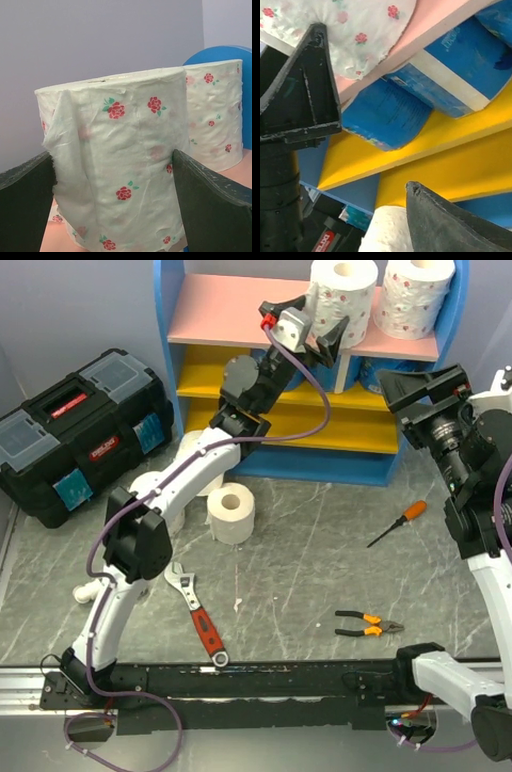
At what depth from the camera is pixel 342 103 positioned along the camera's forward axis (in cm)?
34.5

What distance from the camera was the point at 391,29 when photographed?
275mm

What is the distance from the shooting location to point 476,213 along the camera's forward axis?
2.074 feet

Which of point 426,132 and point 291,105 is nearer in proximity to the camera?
point 291,105

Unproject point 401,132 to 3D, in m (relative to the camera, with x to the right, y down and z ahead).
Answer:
(0.017, 0.008, 0.416)

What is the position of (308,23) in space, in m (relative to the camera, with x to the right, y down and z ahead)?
(-0.062, -0.081, 0.258)

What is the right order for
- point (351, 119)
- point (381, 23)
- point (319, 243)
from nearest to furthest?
point (381, 23)
point (351, 119)
point (319, 243)

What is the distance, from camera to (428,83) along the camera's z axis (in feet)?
1.097

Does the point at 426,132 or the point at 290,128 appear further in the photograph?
the point at 426,132

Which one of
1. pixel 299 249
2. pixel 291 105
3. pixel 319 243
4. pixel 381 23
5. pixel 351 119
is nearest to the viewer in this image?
pixel 291 105

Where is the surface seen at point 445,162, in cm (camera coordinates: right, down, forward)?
(9.5, 6.1, 56.0)

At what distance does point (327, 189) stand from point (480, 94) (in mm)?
323

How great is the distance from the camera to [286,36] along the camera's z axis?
0.893 ft

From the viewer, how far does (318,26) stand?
0.256 meters

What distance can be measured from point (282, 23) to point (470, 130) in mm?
217

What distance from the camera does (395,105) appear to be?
1.306 ft

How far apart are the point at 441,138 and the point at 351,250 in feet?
1.530

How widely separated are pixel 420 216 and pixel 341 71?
206 millimetres

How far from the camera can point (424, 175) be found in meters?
0.583

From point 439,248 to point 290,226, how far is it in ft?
0.769

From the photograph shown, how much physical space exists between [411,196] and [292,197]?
0.192 m

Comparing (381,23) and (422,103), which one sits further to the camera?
(422,103)

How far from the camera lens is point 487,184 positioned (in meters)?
0.480
